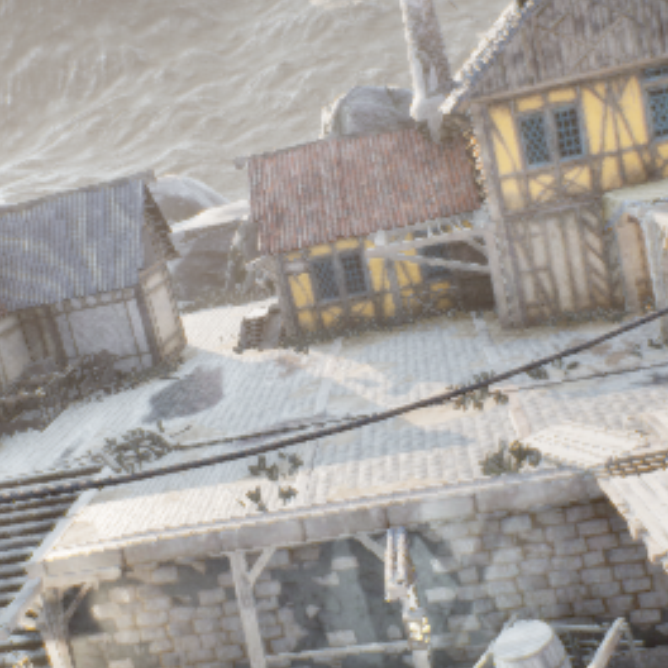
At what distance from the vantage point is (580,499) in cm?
1344

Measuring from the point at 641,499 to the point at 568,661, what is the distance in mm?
2486

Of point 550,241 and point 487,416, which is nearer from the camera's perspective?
point 487,416

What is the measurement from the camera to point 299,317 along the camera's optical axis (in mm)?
24966

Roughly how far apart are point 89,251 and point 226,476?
11425 millimetres

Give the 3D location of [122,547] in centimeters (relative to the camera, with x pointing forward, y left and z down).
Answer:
(1409, 369, 364)

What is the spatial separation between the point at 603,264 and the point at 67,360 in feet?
52.6

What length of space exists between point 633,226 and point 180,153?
60940mm

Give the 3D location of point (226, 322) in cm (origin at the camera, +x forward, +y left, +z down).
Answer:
(3035, 412, -55)

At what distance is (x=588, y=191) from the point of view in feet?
66.8

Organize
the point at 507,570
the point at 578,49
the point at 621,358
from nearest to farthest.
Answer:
the point at 507,570 < the point at 621,358 < the point at 578,49

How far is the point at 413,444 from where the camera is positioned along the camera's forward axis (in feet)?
51.7

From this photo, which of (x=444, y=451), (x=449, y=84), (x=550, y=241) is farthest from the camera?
(x=449, y=84)

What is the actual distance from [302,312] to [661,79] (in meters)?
11.7

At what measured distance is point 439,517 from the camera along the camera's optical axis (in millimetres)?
13496

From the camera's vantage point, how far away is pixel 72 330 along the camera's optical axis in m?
25.3

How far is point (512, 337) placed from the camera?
20897 millimetres

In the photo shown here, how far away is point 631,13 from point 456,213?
6887 mm

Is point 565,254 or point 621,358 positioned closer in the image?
point 621,358

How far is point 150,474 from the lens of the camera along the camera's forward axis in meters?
3.13

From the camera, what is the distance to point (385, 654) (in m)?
14.0

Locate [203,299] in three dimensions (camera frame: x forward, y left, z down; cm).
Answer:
(3469, 571, -161)

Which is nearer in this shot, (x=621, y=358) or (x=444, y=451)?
(x=444, y=451)
